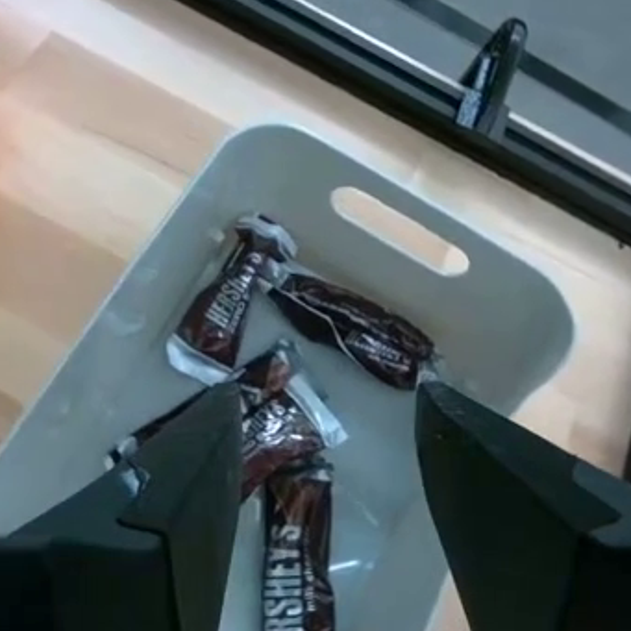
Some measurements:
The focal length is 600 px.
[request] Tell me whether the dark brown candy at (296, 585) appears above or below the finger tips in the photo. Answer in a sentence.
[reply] The dark brown candy at (296, 585) appears below the finger tips in the photo.
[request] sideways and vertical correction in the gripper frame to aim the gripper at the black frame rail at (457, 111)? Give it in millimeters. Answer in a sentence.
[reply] Aligning the claw with the black frame rail at (457, 111) in the end effector's frame takes 74 mm right and 44 mm up.
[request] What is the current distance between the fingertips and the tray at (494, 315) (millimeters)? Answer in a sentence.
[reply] The gap from the gripper tips to the tray at (494, 315) is around 138 mm.
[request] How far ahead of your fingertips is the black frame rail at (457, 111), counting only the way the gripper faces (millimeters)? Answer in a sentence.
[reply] Depth-wise, along the approach, the black frame rail at (457, 111) lies in front of the fingers by 219 mm.
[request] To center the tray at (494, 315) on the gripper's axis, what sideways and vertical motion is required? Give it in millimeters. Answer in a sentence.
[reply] Aligning the claw with the tray at (494, 315) in the gripper frame takes 68 mm right and 25 mm down.
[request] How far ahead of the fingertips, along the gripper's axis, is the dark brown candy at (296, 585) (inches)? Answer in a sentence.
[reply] In the pointing direction, the distance still to close between the jaws and the dark brown candy at (296, 585) is 3.0 in.
